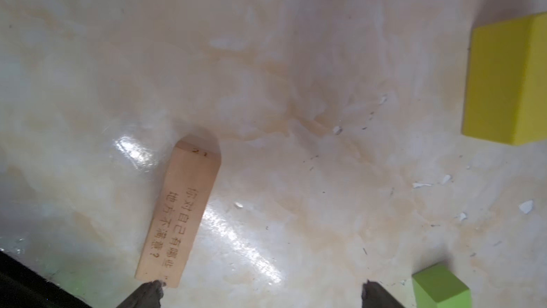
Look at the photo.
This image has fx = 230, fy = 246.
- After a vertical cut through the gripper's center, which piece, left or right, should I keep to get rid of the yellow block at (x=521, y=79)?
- Left.
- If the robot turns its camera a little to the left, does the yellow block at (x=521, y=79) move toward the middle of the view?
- No.
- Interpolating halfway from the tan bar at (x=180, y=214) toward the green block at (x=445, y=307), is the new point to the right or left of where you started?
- Right.
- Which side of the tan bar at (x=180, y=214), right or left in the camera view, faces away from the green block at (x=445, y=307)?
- Left.
